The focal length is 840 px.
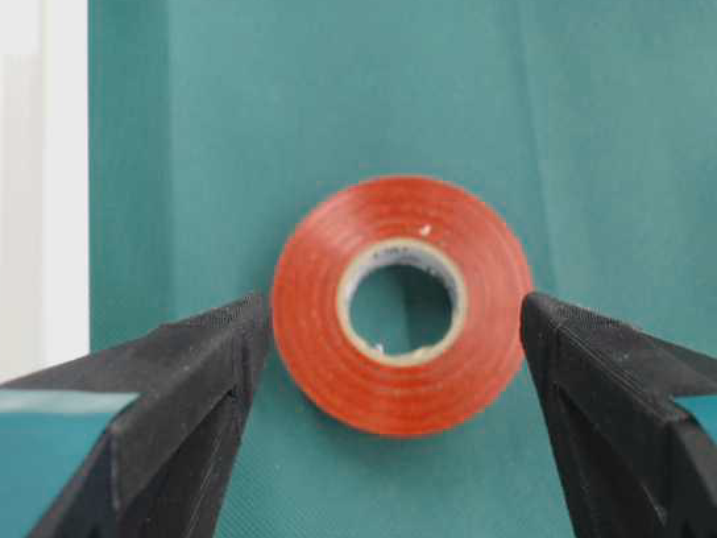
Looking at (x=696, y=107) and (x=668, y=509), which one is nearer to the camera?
(x=668, y=509)

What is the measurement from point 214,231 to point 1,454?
168mm

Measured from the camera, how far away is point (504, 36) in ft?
0.900

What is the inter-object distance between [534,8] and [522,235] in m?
0.079

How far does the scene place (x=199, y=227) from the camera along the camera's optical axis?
258 millimetres

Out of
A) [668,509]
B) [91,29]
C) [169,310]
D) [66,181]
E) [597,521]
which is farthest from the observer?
[91,29]

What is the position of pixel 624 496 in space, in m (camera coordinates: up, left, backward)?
(-0.034, -0.039, -0.123)

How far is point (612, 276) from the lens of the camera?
0.253 m

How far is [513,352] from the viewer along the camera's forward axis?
22.9 centimetres

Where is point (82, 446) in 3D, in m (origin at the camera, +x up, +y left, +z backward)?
(-0.020, 0.031, -0.093)

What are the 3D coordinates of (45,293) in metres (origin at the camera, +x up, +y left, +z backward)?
(-0.006, 0.078, -0.210)

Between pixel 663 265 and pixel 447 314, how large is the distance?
0.222 ft

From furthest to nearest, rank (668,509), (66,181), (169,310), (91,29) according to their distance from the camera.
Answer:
1. (91,29)
2. (169,310)
3. (66,181)
4. (668,509)

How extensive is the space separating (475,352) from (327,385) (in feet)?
0.135

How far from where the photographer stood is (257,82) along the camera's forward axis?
27.1cm

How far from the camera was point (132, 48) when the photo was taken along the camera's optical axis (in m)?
0.275

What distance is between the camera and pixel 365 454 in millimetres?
239

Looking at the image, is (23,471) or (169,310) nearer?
(23,471)

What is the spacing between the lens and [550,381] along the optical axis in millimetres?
143

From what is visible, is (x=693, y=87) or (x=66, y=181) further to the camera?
(x=693, y=87)

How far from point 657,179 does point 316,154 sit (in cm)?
10.6

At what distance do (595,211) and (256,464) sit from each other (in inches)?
5.01

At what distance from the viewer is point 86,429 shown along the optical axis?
96 mm
